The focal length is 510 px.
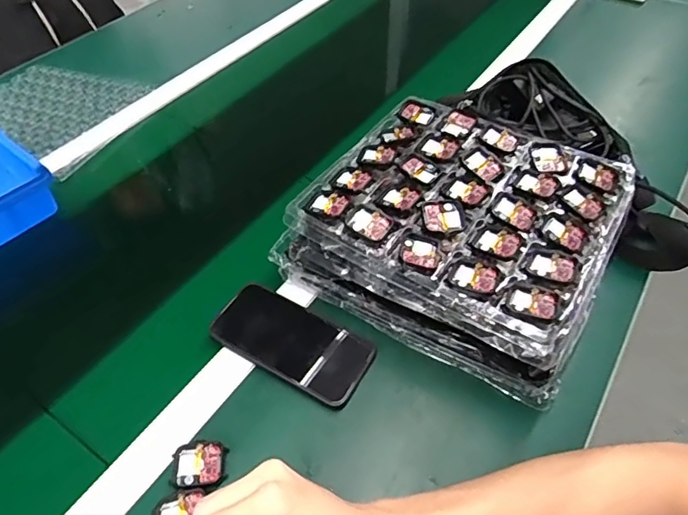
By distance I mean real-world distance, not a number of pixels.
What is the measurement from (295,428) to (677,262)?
440 mm

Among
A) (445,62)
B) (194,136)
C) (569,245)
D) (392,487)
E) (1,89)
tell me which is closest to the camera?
(392,487)

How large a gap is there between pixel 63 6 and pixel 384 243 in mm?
1174

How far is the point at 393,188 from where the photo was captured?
0.541 meters

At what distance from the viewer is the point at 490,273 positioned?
1.496 feet

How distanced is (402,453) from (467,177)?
28.6 centimetres

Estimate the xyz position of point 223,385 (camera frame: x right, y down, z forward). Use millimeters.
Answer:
(-116, 124, 487)

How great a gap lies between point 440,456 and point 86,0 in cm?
133.4

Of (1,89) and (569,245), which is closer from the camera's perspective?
(569,245)

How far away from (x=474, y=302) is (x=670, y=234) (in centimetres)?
26.4

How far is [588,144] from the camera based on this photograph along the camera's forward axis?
61.5cm

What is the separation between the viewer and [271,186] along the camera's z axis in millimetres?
1437

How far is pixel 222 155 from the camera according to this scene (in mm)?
1369

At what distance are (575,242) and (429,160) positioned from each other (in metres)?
0.176

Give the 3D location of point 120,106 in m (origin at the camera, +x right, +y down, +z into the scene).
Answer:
(-0.359, -0.244, 0.815)

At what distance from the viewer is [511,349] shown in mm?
437

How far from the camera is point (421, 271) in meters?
0.466

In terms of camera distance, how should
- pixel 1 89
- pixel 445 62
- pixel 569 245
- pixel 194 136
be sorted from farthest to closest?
pixel 194 136, pixel 445 62, pixel 1 89, pixel 569 245

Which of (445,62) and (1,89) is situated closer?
(1,89)

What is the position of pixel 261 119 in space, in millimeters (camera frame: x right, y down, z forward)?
(-222, -370, 1355)

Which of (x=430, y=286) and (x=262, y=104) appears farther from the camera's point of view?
(x=262, y=104)

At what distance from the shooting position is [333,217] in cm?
50.8

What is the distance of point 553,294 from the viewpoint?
0.440 m
